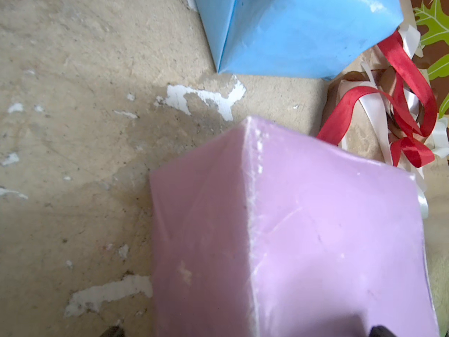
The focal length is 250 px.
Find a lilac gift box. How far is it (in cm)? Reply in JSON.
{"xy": [289, 258], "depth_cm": 7.3}
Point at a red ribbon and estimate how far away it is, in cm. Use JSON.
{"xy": [395, 48], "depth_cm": 27.5}
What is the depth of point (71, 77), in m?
0.113
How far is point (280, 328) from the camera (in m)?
0.068
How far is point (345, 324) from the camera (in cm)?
8.6
